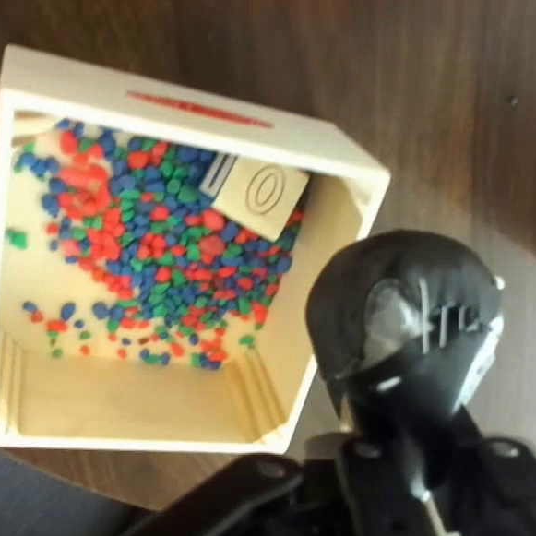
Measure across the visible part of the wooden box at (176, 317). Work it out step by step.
Real size ~ 14.3 cm
Opposite edges: (164, 450), (197, 91)
Apparent size = sqrt((197 - 164)**2 + (450 - 91)**2) = 361 px
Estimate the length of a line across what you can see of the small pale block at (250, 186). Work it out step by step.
Real size ~ 2.9 cm
Opposite edges: (228, 174), (292, 209)
Apparent size = sqrt((292 - 228)**2 + (209 - 174)**2) = 73 px
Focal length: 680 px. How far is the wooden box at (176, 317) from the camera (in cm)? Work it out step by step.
Distance from the camera = focal length * real size / apparent size = 680 * 14.3 / 361 = 26.9 cm
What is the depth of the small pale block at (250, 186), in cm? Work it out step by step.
Distance from the camera = focal length * real size / apparent size = 680 * 2.9 / 73 = 27.0 cm
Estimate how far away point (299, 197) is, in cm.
29.5
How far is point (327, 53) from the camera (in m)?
0.27
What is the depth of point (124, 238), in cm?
28.6
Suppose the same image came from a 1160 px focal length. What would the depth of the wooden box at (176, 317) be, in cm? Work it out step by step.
Distance from the camera = focal length * real size / apparent size = 1160 * 14.3 / 361 = 46.0 cm
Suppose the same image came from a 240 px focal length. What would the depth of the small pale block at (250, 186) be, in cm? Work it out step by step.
Distance from the camera = focal length * real size / apparent size = 240 * 2.9 / 73 = 9.5 cm
